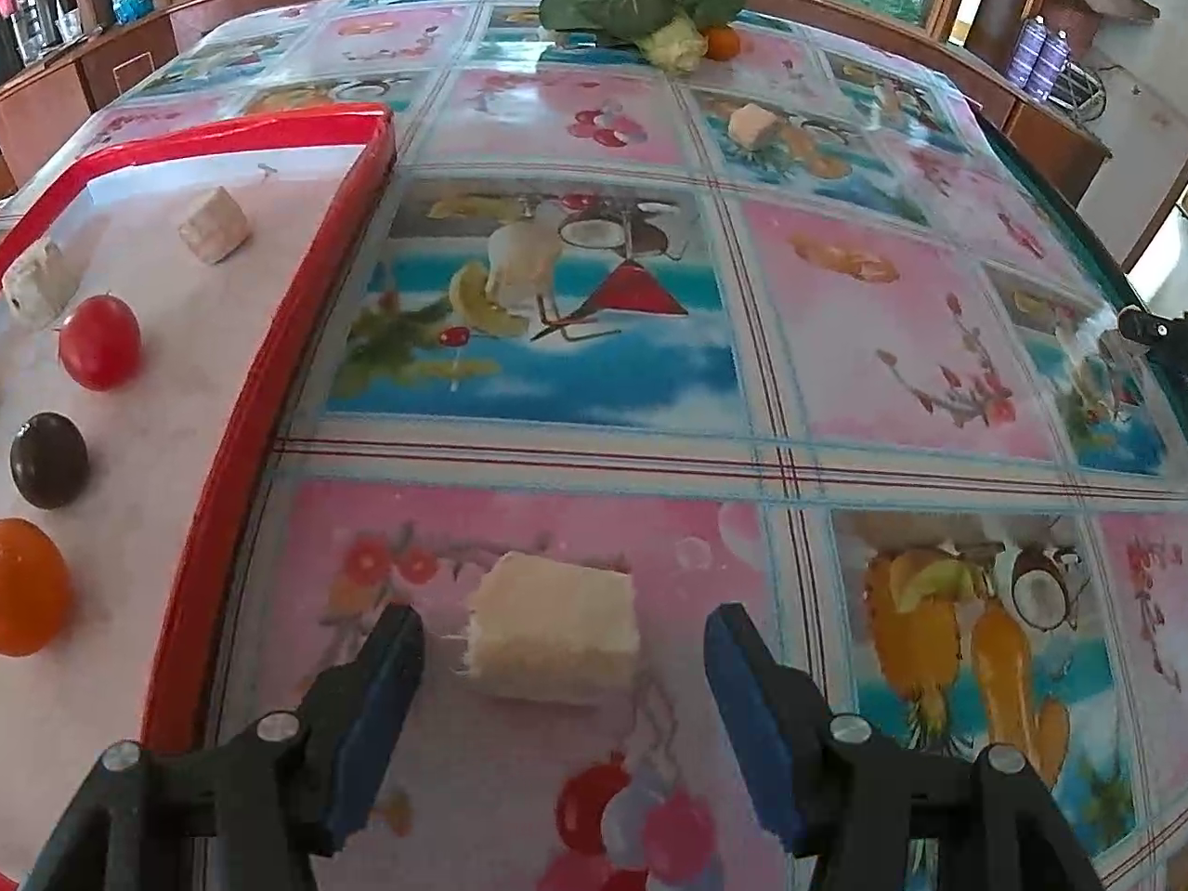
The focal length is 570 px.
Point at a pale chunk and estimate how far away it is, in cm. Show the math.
Location: (556, 638)
Edges: (468, 620), (639, 640)
Apparent size = √((639 − 468)² + (640 − 620)²) = 172 px
Real size ≈ 3.4 cm
Distance = focal length × real size ÷ apparent size = 570 × 3.4 ÷ 172 = 11.3 cm
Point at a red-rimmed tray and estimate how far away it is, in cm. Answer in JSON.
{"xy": [286, 310], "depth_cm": 13.0}
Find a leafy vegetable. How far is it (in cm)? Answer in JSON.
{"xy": [645, 0], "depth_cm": 27.5}
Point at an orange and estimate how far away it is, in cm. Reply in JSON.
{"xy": [724, 44], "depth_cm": 32.4}
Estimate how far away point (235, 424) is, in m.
0.11
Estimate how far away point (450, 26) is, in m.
0.34
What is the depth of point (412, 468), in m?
0.14
